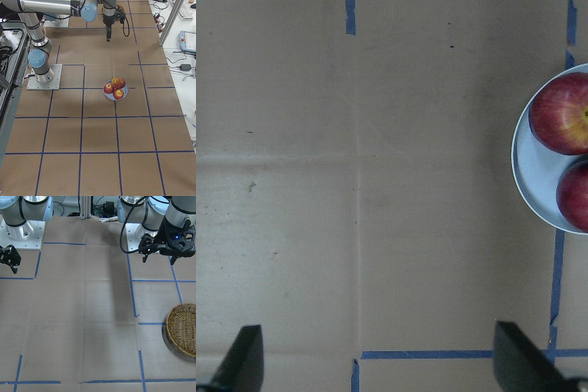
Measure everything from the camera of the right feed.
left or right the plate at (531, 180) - Right
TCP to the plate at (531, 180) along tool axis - 0.270 m
